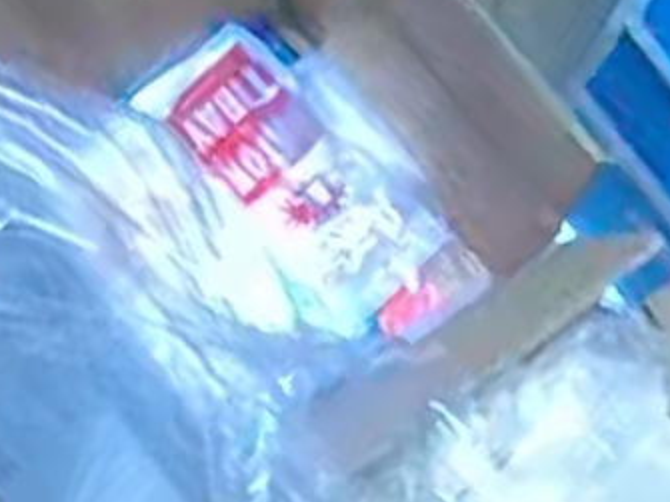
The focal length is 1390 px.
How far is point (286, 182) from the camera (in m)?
0.826
